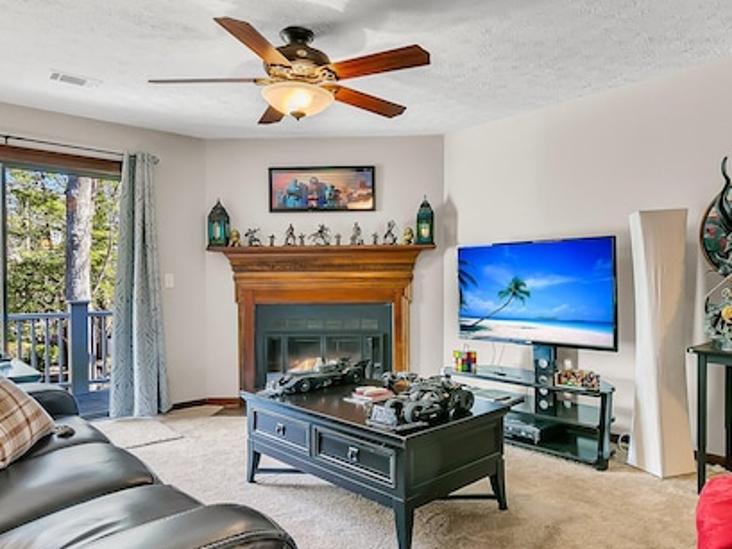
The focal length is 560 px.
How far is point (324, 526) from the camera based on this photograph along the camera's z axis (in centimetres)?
249

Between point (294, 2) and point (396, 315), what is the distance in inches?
110

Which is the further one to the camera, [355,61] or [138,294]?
[138,294]

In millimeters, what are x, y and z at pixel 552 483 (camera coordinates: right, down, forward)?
(1021, 1149, 2979)

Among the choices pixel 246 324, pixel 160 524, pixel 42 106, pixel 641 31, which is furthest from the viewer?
pixel 246 324

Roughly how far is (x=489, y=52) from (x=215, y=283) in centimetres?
306

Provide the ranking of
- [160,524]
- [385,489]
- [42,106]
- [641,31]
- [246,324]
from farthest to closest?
[246,324] → [42,106] → [641,31] → [385,489] → [160,524]

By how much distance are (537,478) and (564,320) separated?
1156 mm

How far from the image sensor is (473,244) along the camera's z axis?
4654 mm

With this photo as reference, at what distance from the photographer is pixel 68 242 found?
4720mm

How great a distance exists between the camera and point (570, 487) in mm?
2930

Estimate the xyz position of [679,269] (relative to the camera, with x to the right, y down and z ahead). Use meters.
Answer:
(1.81, -0.03, 3.21)

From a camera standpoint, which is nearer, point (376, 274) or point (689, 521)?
point (689, 521)

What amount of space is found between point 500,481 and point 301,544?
98 cm

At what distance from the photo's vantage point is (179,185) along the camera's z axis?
195 inches

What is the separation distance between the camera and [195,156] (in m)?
5.04

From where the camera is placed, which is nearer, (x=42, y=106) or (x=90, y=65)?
(x=90, y=65)

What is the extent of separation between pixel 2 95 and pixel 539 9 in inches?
138

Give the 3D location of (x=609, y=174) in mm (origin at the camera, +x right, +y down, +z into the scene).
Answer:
(1640, -665, 3794)

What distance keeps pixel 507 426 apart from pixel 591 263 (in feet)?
3.95

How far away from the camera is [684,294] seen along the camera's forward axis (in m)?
3.26

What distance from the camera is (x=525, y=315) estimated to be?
4.01 metres

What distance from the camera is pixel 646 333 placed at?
3222 mm
